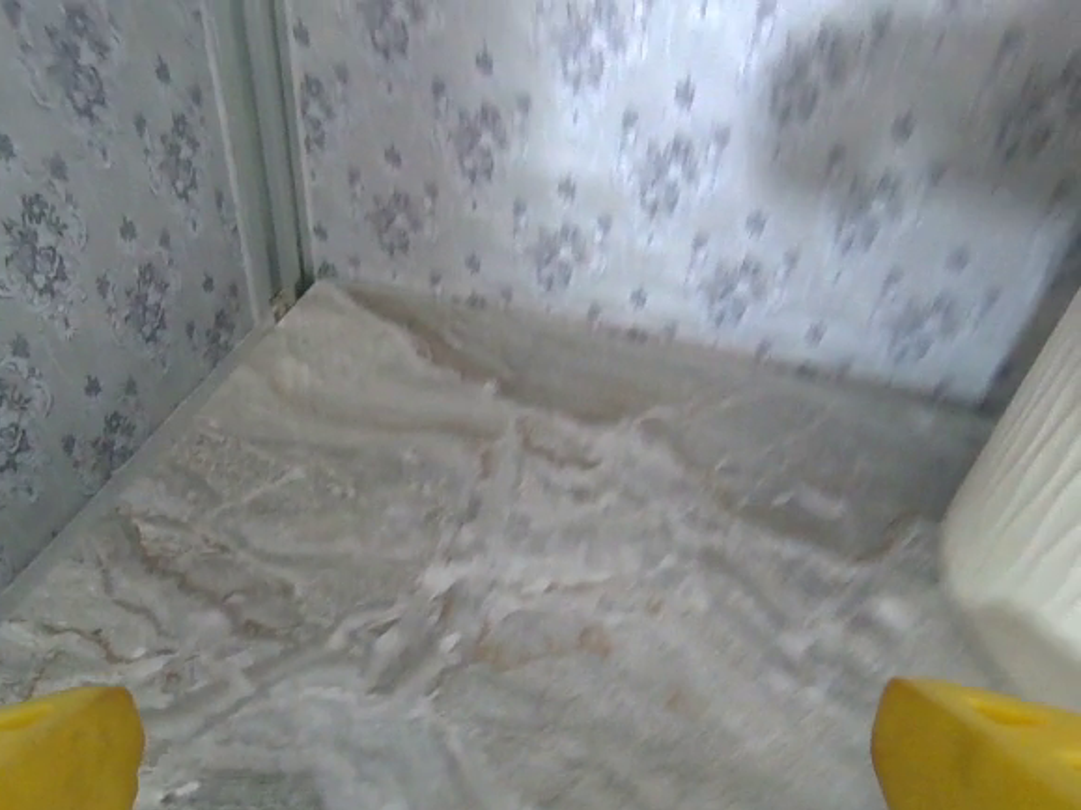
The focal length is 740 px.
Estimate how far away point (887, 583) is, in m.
0.344
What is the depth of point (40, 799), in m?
0.074
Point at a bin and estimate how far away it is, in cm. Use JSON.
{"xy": [1029, 523], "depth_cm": 28.5}
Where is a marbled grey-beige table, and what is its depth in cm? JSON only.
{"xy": [447, 560], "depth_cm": 33.7}
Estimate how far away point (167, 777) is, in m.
0.257
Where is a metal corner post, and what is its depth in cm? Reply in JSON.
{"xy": [256, 150], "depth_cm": 46.9}
